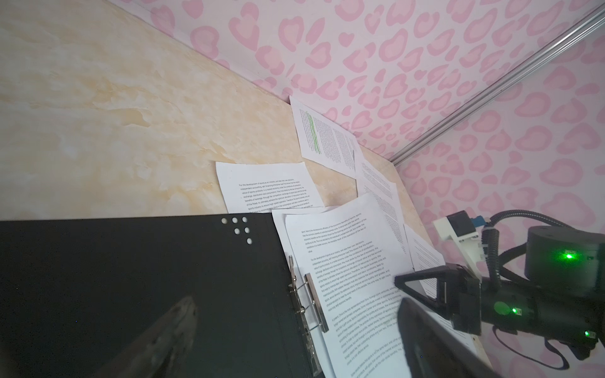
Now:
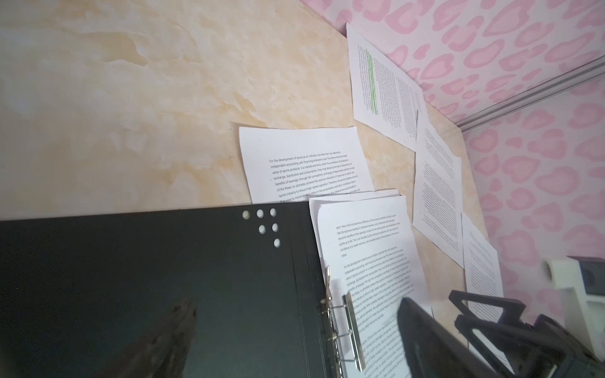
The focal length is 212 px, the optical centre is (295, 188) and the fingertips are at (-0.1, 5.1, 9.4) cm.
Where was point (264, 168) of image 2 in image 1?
[235, 189]
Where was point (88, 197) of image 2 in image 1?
[111, 207]
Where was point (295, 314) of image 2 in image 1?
[268, 294]
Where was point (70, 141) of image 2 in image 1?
[100, 173]
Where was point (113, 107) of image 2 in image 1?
[128, 152]
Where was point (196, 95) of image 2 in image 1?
[183, 143]
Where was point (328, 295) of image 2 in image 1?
[293, 277]
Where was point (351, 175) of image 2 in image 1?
[304, 195]
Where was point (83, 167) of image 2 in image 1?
[108, 188]
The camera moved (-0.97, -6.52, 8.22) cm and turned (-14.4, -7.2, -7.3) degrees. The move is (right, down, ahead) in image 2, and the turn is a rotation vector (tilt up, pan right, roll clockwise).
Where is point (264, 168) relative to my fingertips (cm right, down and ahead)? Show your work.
Match in image 1: (235, 189)
Lens distortion: small
With the camera's turn undone = (235, 189) rotated by (14.4, 7.2, 7.3) degrees = (265, 129)
Disparity in y = 129 - 168 = -39 px
Pixels from centre = 129 - 188 = -59 px
Depth = (focal length × move down - pixels from centre × move ahead) / disparity = (212 × (-6.52) - (-59) × 8.22) / (-39) = (-1382.24 - (-484.98)) / (-39) = -897.26 / (-39) = 23.0 cm
Right of the camera = (x - centre x) × depth / focal length = (264 - 295) × 23.0 / 212 = -3.4 cm
Down from the camera = (y - centre y) × depth / focal length = (168 - 188) × 23.0 / 212 = -2.2 cm
From the fingertips = (right, down, depth) - fingertips = (-3.4, -2.2, 23.0) - (-0.1, 5.1, 9.4) = (-3.3, -7.3, 13.6) cm
Between the fingers? no
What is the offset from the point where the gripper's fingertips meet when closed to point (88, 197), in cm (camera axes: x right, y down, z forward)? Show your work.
Match in image 1: (111, 207)
Lens distortion: small
With the camera's turn undone = (111, 207) rotated by (14.4, 7.2, 7.3) degrees = (152, 134)
Disparity in x = 152 - 88 = 64 px
Pixels from centre = 152 - 295 = -143 px
Depth = (focal length × move right - pixels from centre × move ahead) / disparity = (212 × (-0.97) - (-143) × 8.22) / 64 = (-205.64 - (-1175.46)) / 64 = 969.82 / 64 = 15.2 cm
Right of the camera = (x - centre x) × depth / focal length = (88 - 295) × 15.2 / 212 = -14.8 cm
Down from the camera = (y - centre y) × depth / focal length = (197 - 188) × 15.2 / 212 = 0.6 cm
From the fingertips = (right, down, depth) - fingertips = (-14.8, 0.6, 15.2) - (-0.1, 5.1, 9.4) = (-14.7, -4.5, 5.8) cm
Between the fingers? no
